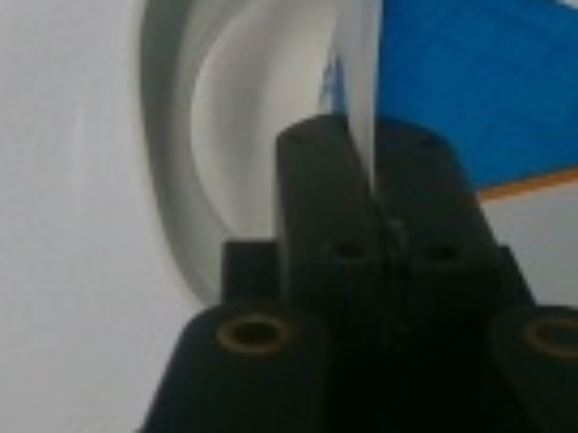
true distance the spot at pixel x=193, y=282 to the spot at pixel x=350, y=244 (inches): 3
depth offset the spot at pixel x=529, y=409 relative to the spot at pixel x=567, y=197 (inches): -3
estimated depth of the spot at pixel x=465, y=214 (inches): 4
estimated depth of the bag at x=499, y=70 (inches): 6
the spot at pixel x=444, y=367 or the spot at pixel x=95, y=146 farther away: spot at pixel x=95, y=146
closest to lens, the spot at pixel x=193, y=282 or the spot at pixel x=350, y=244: spot at pixel x=350, y=244
